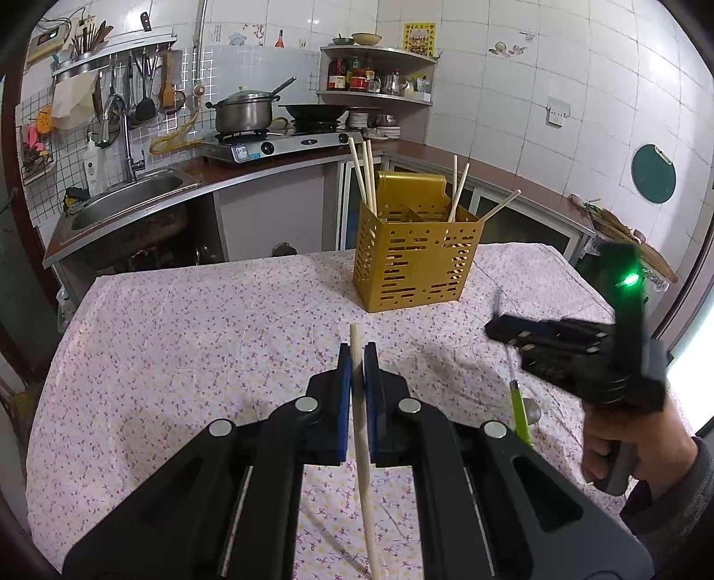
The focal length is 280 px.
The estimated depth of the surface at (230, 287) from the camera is 370 millimeters.
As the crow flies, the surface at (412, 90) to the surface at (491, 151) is 637 millimeters.
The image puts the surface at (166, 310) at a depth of 317 millimeters.
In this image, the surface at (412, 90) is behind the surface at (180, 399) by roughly 1180 millimeters.
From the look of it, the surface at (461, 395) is 268 millimeters from the camera.
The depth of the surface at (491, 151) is 1427 millimeters.
